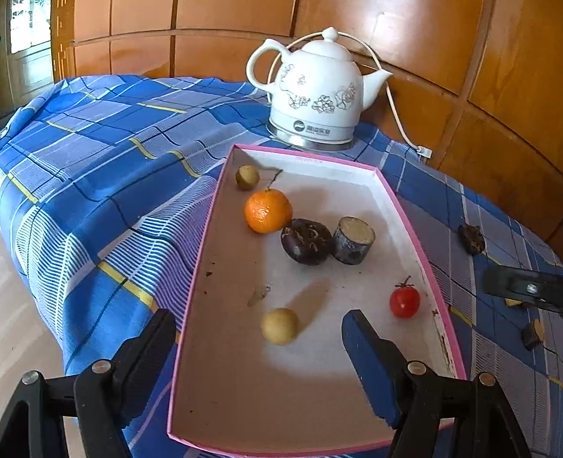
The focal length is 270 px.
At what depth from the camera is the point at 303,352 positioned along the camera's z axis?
0.17m

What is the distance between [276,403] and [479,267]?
1.017ft

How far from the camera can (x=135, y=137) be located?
32.0cm

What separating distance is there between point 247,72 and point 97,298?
0.40 metres

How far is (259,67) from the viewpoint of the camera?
576mm

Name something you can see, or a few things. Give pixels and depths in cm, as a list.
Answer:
- dark purple fruit (306, 241): 20.6 cm
- shallow pink-rimmed tray (196, 284): 16.2 cm
- white kettle (314, 87): 34.6 cm
- small tan fruit (279, 326): 15.6 cm
- blue checked cloth (93, 179): 25.3 cm

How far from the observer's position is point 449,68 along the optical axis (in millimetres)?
380

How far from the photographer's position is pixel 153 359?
0.08 m

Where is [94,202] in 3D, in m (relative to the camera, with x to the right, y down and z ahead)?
(-0.196, -0.030, 0.233)

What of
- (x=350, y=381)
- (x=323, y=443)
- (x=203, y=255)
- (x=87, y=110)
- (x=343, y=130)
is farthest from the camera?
(x=87, y=110)

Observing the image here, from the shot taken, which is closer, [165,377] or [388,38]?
[165,377]

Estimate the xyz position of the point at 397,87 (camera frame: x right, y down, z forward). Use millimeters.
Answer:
(244, -290, 459)

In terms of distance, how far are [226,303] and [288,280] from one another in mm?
52

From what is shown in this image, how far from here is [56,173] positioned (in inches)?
10.24

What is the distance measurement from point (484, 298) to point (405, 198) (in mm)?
174

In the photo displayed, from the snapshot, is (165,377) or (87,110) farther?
(87,110)

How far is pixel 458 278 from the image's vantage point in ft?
0.84

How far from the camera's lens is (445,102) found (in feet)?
1.40
